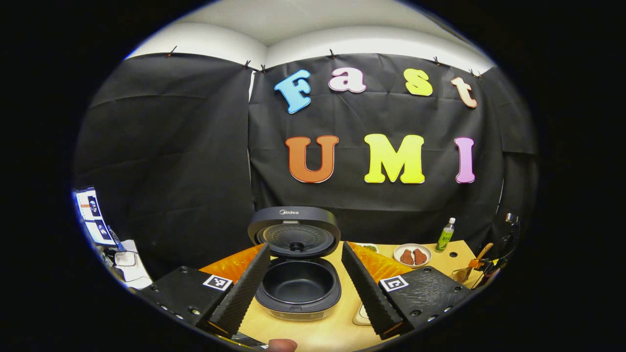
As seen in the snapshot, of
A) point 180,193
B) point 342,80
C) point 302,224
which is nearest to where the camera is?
point 302,224

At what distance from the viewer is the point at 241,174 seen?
0.928 meters

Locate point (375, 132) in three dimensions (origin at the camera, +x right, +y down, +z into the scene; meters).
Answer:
(0.349, -0.276, 0.760)

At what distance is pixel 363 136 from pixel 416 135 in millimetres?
309

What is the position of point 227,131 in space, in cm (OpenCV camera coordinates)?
(-51.4, -32.0, 81.9)

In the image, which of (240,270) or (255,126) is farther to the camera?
(255,126)

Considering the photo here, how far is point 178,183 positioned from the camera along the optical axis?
0.594m

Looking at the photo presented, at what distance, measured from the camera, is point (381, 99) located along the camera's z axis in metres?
0.709

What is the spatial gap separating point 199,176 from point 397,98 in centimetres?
120.7

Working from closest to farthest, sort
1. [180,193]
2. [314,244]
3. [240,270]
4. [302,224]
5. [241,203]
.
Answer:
[240,270] → [302,224] → [314,244] → [180,193] → [241,203]

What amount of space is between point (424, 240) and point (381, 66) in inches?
48.49

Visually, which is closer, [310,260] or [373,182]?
[310,260]

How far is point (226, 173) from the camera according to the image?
84.1cm

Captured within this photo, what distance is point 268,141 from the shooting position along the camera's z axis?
95.4 cm

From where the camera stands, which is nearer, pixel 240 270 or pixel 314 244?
pixel 240 270

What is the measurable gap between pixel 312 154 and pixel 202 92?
0.821 m

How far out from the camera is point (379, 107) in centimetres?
72.2

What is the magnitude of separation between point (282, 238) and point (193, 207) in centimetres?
64.1

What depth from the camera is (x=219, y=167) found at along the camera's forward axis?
2.631 feet

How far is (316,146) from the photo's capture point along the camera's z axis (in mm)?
881

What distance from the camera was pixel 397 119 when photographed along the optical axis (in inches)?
27.57

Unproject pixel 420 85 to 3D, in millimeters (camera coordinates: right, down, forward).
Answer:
(656, -628, 602)

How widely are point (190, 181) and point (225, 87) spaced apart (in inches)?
27.53
